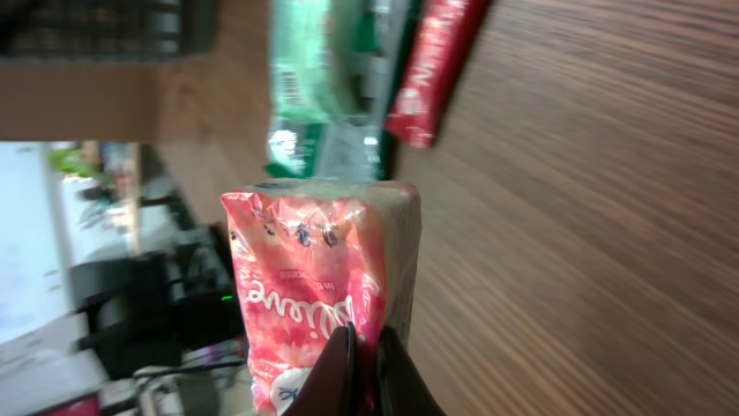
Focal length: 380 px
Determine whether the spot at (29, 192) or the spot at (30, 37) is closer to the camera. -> spot at (30, 37)
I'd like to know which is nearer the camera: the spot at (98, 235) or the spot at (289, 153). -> spot at (289, 153)
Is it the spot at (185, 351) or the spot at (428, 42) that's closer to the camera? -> spot at (428, 42)
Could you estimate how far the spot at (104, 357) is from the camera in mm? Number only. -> 341
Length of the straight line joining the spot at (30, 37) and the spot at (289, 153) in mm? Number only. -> 300
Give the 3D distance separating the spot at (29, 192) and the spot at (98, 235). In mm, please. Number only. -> 465
